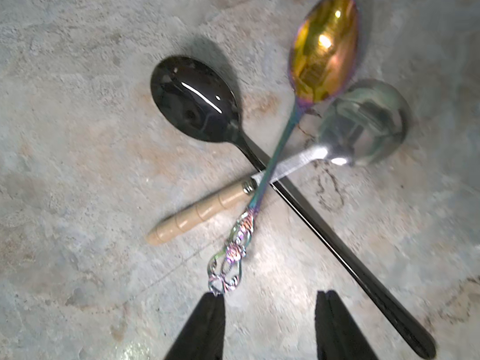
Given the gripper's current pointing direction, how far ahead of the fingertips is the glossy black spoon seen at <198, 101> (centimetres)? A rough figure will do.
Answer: About 9 centimetres.
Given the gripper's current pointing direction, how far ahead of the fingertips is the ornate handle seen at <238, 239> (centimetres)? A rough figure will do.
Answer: About 7 centimetres.
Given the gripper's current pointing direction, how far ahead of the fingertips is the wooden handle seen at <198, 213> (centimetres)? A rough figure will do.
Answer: About 8 centimetres.
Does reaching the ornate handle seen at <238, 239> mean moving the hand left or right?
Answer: Left.
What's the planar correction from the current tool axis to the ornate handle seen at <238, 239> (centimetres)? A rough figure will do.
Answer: 2 centimetres to the left and 4 centimetres down.
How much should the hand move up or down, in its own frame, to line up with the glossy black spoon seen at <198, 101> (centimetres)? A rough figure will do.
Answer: 3 centimetres up.
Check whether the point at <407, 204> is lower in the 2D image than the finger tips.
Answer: No.
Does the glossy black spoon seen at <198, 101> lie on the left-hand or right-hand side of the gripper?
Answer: Left.
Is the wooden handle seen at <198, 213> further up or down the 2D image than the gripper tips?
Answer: Up.
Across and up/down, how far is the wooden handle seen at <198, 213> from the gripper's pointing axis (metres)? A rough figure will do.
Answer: 0.04 metres to the left and 0.03 metres down.
